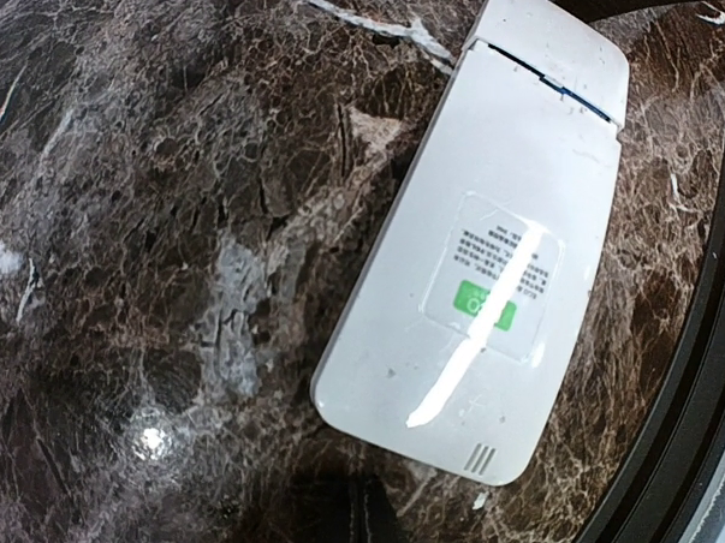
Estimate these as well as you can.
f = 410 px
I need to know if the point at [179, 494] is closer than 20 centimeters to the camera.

yes

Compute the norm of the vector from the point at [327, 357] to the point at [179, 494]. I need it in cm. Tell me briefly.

They're about 5.7 centimeters apart.

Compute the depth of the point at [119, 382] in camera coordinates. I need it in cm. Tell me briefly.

Depth: 9.1 centimeters.

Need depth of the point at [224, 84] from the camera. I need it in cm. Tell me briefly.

Looks like 10.5 centimeters.

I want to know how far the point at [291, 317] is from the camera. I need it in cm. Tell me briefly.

Around 9.9 centimeters.

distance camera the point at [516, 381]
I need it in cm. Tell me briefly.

Depth: 8.7 centimeters.

